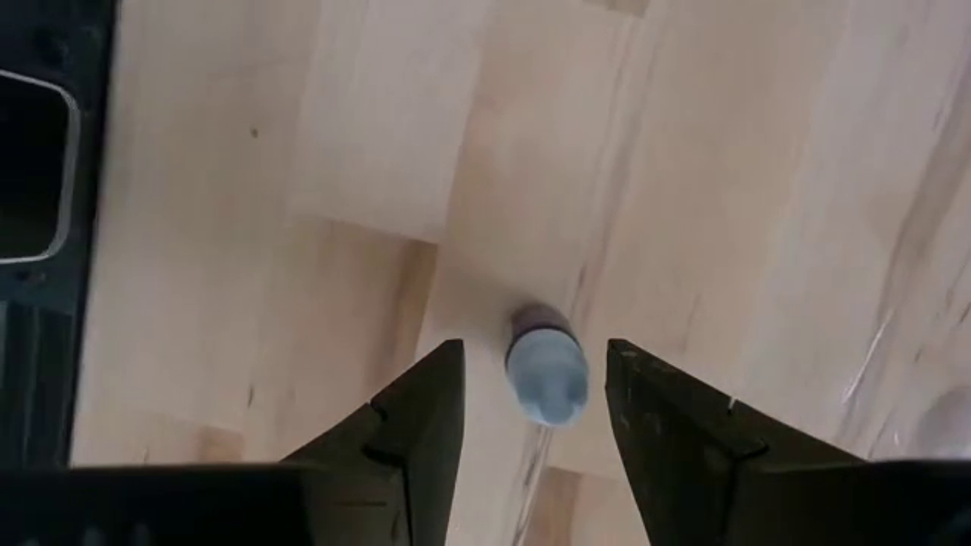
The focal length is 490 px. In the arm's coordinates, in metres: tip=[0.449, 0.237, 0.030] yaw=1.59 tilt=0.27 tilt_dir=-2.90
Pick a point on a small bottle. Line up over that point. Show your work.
Small bottle: at (545, 369)
Spot straight below the gripper: (541, 358)
Gap right in the picture ≈ 0.000 m
Gap up in the picture ≈ 0.000 m
Picture right, in the arm's axes = (cos(yaw), sin(yaw)) = (cos(1.59), sin(1.59)) = (-0.019, 1.000)
Picture up, in the arm's axes = (-sin(yaw), cos(yaw)) = (-1.000, -0.019)
Move = gap right * picture right + gap up * picture up = 0.000 * (-0.019, 1.000) + 0.000 * (-1.000, -0.019) = (0.000, 0.000) m
New position = tip + move = (0.449, 0.237) + (0.000, 0.000) = (0.449, 0.237) m
Distance to move = sqrt(0.000^2 + 0.000^2) = 0.000 m
Lined up before moving (within 0.02 m)? 0.000 < 0.02, so yes
